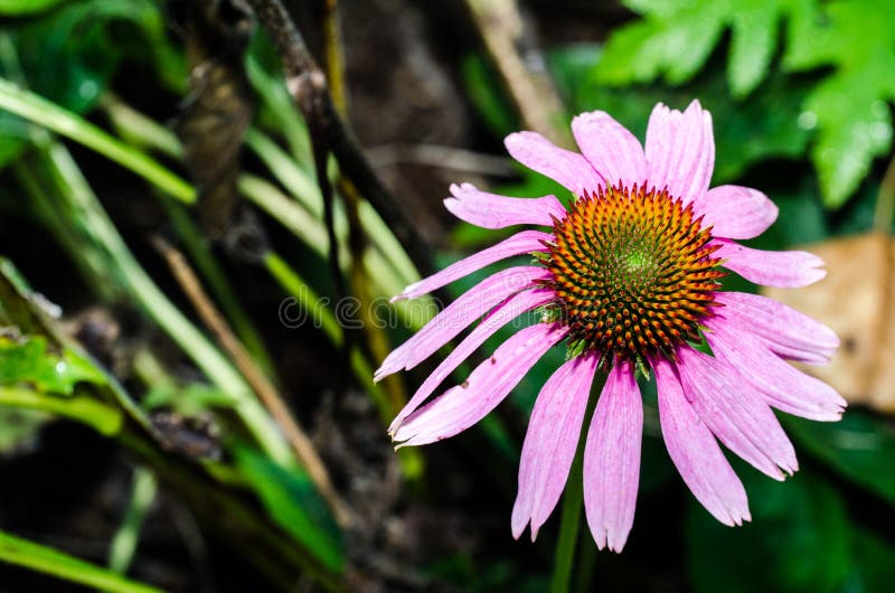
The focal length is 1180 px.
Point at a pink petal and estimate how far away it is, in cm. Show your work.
Position in the image: (552, 443)
Edge pixels: (518, 537), (581, 356)
Apparent size = sqrt((581 - 518)**2 + (537 - 356)**2) = 192 px
Physical size ~ 3.3 cm
Distance = focal length * physical size / apparent size = 1180 * 3.3 / 192 = 20.3 cm
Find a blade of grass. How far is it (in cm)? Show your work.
Position in the image: (158, 301)
Edge pixels: (41, 151), (290, 462)
Apparent size = sqrt((290 - 41)**2 + (462 - 151)**2) = 398 px
Physical size ~ 10.4 cm
Distance = focal length * physical size / apparent size = 1180 * 10.4 / 398 = 30.8 cm
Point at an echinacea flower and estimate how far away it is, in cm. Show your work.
Position in the image: (628, 322)
Edge pixels: (510, 134), (745, 517)
Apparent size = sqrt((745 - 510)**2 + (517 - 134)**2) = 449 px
Physical size ~ 8.0 cm
Distance = focal length * physical size / apparent size = 1180 * 8.0 / 449 = 21.0 cm
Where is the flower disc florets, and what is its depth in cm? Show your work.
Position in the image: (631, 272)
Edge pixels: (606, 189), (658, 355)
Apparent size = sqrt((658 - 606)**2 + (355 - 189)**2) = 174 px
Physical size ~ 3.2 cm
Distance = focal length * physical size / apparent size = 1180 * 3.2 / 174 = 21.7 cm
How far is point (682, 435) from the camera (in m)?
0.204
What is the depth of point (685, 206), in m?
0.220
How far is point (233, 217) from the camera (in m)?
0.258
